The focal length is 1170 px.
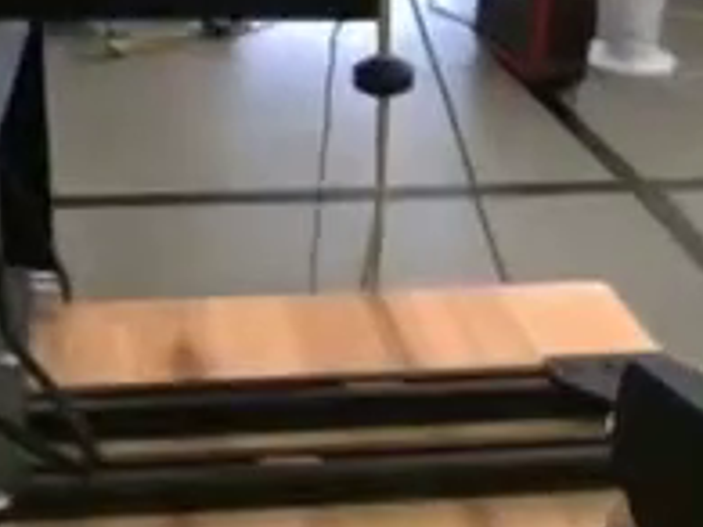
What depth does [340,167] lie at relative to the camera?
9.692 ft

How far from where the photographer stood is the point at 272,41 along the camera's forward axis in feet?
12.410

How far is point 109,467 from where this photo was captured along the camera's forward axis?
0.522 meters

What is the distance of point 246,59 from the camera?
3.633 meters

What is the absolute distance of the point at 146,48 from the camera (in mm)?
3658

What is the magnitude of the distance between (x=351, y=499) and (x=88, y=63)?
10.446 ft

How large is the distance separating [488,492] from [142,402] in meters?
0.165

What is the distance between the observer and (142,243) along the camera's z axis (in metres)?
2.542

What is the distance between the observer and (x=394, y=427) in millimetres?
581

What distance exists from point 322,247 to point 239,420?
6.620ft

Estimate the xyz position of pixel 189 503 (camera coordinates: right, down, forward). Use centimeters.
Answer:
(-7.4, 10.6, 52.2)

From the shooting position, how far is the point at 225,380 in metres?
0.584

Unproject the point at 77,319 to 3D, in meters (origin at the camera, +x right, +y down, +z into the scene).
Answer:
(-0.156, 0.032, 0.652)

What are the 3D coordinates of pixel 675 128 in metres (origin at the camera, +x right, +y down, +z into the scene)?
(0.847, -0.368, 3.298)

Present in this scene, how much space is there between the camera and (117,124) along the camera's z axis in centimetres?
310.9
